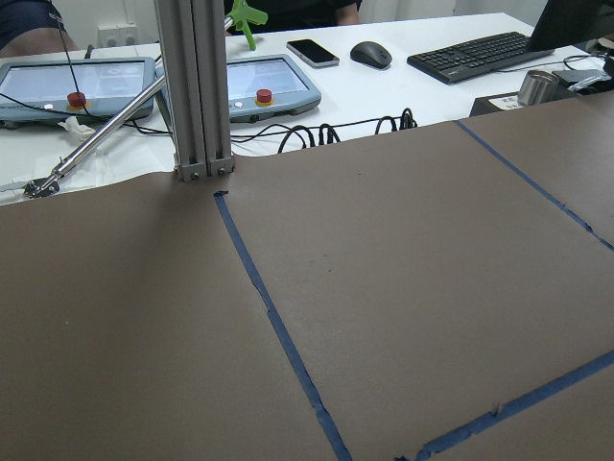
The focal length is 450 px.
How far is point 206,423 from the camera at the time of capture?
0.335 metres

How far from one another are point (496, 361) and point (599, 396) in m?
0.085

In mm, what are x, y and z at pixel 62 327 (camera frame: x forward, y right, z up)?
(385, -211, -81)

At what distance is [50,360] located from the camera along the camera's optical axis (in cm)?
36.2

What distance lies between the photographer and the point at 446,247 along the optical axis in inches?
19.41

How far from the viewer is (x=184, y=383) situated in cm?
35.6

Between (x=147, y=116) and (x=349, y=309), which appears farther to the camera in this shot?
(x=147, y=116)

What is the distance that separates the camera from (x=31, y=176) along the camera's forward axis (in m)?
0.682

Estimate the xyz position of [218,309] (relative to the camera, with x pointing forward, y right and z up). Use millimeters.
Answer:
(410, -82, -70)

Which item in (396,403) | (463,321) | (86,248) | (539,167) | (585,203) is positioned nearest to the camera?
(396,403)

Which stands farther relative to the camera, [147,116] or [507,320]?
[147,116]

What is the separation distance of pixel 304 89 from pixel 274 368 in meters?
0.663

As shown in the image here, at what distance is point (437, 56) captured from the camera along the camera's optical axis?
3.608ft

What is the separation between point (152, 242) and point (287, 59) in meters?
0.668

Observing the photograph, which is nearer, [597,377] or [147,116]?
[597,377]

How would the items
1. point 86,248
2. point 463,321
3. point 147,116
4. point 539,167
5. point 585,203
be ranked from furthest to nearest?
point 147,116 → point 539,167 → point 585,203 → point 86,248 → point 463,321

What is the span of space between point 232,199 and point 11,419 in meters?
0.296

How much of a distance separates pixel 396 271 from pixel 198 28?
0.309 metres

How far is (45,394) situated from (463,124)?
2.097ft

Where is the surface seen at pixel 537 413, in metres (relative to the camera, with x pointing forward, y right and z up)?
(0.358, 0.186, -0.145)

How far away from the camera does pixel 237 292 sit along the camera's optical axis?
1.400ft

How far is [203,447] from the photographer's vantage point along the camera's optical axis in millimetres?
322

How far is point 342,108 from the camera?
915mm
